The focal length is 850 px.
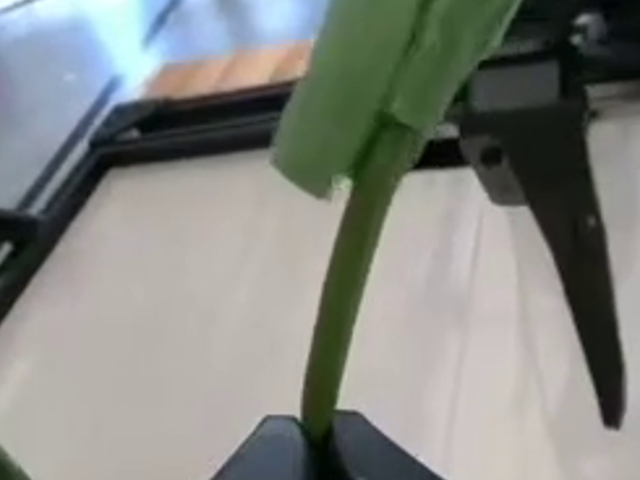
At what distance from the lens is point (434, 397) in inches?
16.96

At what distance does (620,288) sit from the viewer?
45.6 centimetres

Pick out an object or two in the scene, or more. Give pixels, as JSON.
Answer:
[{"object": "thin green stem", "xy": [351, 285]}]

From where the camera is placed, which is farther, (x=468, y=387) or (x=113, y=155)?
(x=113, y=155)

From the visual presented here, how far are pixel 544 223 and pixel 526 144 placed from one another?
0.020 metres

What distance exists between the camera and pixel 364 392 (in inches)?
17.63

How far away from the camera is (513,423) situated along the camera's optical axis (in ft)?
1.327

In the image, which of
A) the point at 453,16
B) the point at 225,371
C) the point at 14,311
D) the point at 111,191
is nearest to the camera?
the point at 453,16

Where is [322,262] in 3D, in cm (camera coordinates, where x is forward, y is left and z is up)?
(54.7, 0.0, -1.5)

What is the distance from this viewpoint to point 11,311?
60.0 centimetres

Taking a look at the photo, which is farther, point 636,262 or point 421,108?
point 636,262

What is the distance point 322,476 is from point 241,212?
1.753ft

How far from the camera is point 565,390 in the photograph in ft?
1.352

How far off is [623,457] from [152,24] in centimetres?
324.4

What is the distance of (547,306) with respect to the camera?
460 millimetres

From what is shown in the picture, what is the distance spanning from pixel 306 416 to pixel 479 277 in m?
0.398

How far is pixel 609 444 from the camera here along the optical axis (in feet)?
1.251

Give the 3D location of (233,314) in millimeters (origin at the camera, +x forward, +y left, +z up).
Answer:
(528, 55, -47)
